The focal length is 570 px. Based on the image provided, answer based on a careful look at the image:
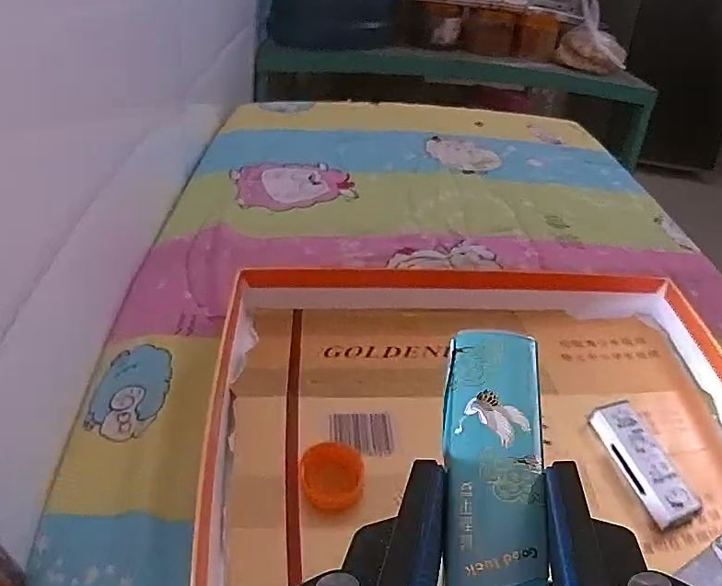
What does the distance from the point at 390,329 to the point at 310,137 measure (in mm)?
357

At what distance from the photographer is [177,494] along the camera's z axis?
0.254 metres

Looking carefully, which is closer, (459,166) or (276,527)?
(276,527)

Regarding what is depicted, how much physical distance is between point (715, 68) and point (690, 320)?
2.097 meters

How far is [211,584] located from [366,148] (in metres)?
0.503

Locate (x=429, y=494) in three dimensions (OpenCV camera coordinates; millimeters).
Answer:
(12, 39, 106)

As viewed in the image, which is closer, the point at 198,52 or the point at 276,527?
the point at 276,527

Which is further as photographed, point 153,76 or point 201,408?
point 153,76

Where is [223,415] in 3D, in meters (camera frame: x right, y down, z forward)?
(-0.071, 0.060, 0.277)

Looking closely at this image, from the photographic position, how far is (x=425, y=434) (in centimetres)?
28.4

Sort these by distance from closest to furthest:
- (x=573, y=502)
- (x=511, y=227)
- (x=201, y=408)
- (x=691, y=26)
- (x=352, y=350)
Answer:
(x=573, y=502) → (x=201, y=408) → (x=352, y=350) → (x=511, y=227) → (x=691, y=26)

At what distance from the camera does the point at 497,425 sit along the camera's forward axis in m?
0.123

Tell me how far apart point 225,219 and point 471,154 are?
30.0cm

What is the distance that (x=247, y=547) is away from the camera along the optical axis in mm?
233

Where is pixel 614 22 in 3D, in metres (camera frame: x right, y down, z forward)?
(0.912, -1.071, 1.855)

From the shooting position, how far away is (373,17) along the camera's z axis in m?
1.013

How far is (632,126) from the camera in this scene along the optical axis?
110.0 centimetres

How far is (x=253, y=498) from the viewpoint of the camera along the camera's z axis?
253 mm

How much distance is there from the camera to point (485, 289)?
1.213ft

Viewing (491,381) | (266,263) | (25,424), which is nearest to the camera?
(491,381)

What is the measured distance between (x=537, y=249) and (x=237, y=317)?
0.257 meters

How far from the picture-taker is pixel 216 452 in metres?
0.257

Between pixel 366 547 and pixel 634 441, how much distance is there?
229mm
